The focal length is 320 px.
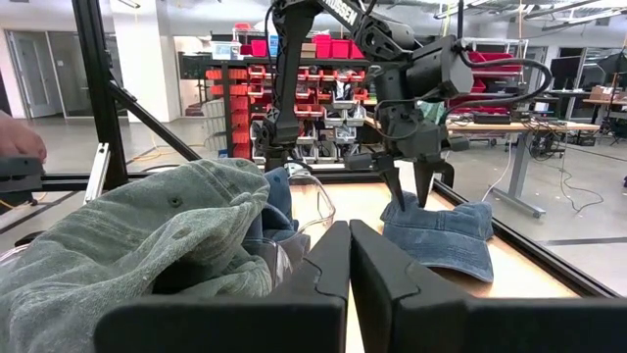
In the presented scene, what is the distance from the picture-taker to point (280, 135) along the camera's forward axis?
71.5cm

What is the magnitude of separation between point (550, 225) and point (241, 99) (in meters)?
2.72

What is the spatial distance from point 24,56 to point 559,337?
6.21 metres

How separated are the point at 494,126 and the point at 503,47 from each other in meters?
2.71

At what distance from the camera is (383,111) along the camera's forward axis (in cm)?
46.0

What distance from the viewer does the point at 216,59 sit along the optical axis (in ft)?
8.79

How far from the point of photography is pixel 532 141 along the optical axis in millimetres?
2614

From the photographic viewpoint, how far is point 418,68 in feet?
1.37

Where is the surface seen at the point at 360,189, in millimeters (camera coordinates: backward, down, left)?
(-741, 25, -108)

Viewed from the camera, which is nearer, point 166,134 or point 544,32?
point 166,134

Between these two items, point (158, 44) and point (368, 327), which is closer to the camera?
point (368, 327)

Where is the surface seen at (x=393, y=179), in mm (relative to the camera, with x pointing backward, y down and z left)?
(-475, 1, -119)

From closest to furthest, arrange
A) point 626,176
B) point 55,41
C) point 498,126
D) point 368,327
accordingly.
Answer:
point 368,327
point 498,126
point 626,176
point 55,41

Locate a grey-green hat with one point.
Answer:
(148, 235)

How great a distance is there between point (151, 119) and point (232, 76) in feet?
6.73

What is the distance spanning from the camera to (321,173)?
0.82m

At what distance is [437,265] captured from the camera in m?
0.39

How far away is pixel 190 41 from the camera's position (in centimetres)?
458.2
